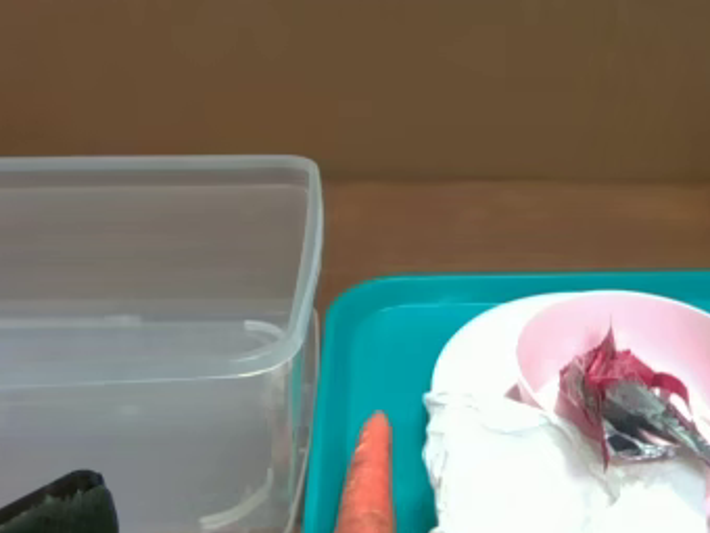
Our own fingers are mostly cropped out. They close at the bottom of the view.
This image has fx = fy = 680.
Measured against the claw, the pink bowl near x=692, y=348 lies right.
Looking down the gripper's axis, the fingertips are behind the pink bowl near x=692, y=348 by 23 cm.
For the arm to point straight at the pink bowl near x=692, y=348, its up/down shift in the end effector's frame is 12 cm down.
